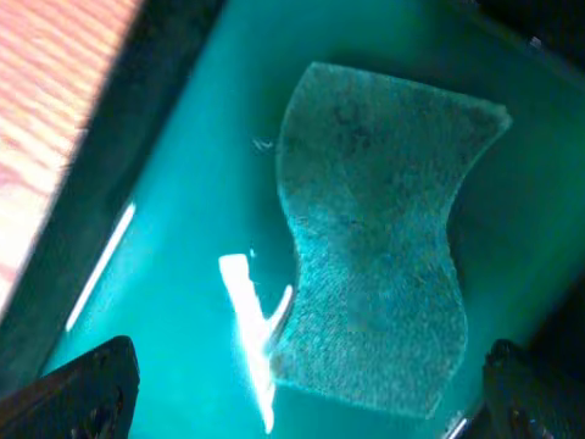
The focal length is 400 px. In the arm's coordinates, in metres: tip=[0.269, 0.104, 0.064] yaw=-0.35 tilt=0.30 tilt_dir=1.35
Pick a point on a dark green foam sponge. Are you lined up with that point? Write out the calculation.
Dark green foam sponge: pixel (350, 321)
Where the gripper would land: (315, 287)
Error right in the picture ≈ 0.014 m
Error up in the picture ≈ -0.013 m
Picture right, in the arm's axes = (cos(yaw), sin(yaw)) = (cos(-0.35), sin(-0.35)) = (0.939, -0.343)
Picture up, in the arm's axes = (-sin(yaw), cos(yaw)) = (0.343, 0.939)
Move = error right × picture right + error up × picture up = 0.014 × (0.939, -0.343) + (-0.013) × (0.343, 0.939) = (0.009, -0.017) m
Target = tip + move = (0.269, 0.104) + (0.009, -0.017) = (0.278, 0.087) m
Length of the move = √(0.009² + (-0.017)²) = 0.019 m
Lined up (within 0.02 m)? 0.019 < 0.02, so yes
